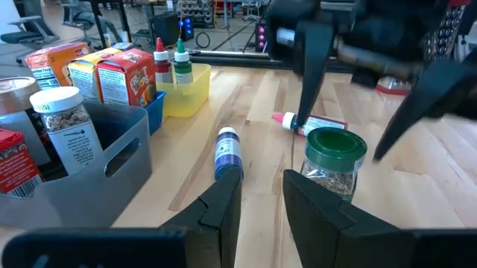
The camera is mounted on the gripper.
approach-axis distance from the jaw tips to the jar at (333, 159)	2.3in
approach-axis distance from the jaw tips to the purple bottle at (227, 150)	7.3in
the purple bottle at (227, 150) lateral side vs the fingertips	left
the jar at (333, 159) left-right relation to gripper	right
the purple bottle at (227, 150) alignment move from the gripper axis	1.1in to the left; 2.6in down
